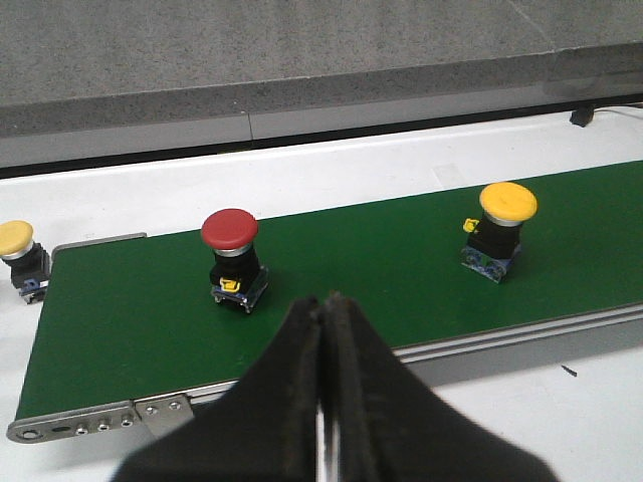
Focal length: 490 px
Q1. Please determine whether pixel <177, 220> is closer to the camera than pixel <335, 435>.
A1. No

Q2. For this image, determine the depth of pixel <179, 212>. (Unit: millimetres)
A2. 544

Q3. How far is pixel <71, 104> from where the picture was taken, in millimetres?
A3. 538

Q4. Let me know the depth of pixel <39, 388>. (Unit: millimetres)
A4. 333

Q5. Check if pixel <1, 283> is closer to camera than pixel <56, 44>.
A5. Yes

